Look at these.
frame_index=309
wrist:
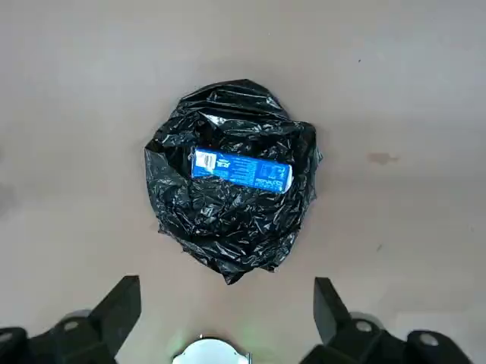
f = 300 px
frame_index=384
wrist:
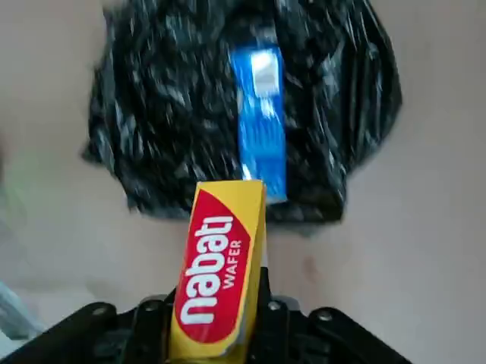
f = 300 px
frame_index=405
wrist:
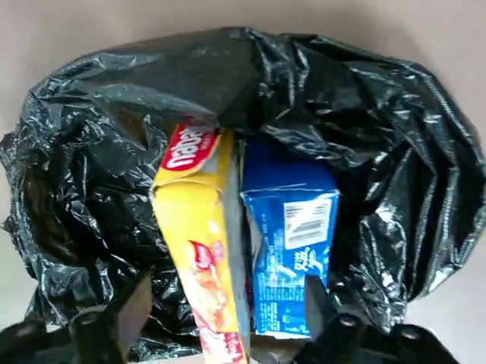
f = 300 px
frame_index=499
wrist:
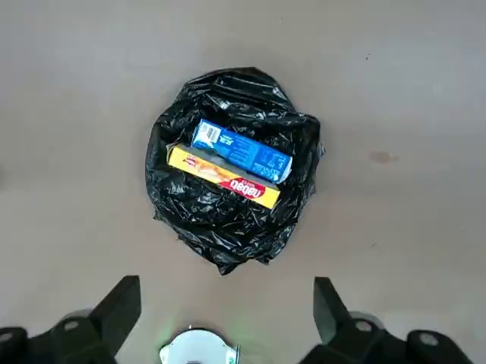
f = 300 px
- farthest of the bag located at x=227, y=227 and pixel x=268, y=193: bag located at x=227, y=227
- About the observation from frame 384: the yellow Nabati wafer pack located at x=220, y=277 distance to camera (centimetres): 10.7
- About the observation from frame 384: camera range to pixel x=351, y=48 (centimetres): 29.7
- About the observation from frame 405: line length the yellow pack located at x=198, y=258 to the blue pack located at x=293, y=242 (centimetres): 6.2
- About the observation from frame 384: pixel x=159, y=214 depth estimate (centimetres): 41.2
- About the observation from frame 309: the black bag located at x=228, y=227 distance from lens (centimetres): 62.9
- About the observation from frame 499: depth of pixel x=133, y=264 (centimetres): 65.8
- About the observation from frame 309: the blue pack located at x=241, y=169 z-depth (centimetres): 53.5
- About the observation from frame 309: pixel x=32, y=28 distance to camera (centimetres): 51.6
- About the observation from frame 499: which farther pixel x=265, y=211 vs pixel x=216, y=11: pixel x=265, y=211
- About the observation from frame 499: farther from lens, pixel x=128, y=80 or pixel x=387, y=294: pixel x=387, y=294
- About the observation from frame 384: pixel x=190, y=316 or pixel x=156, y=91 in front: pixel x=190, y=316
